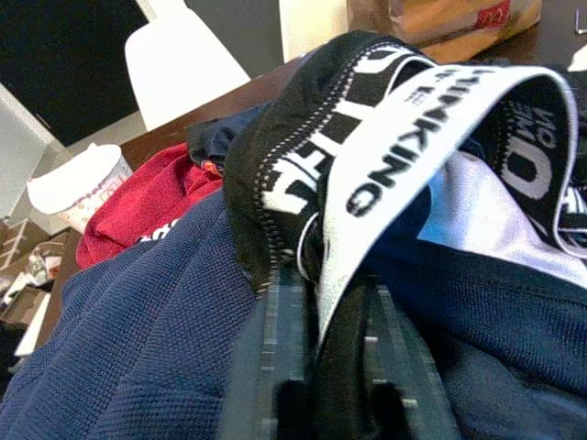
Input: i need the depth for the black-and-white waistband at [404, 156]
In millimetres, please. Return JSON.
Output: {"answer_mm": 70}
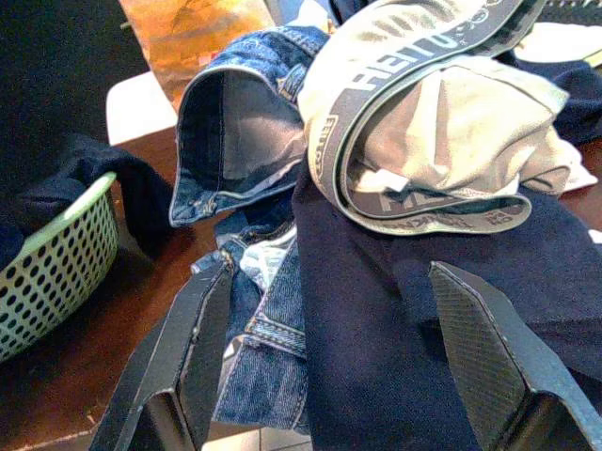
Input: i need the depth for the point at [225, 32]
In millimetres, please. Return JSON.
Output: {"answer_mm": 454}
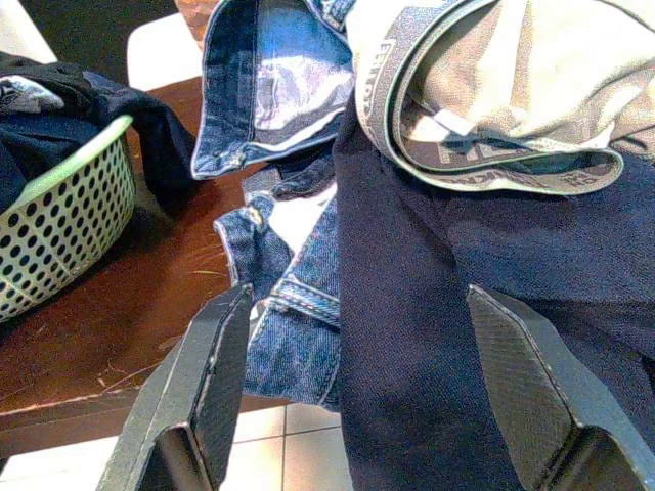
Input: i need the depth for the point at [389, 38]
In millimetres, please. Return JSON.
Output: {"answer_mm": 154}
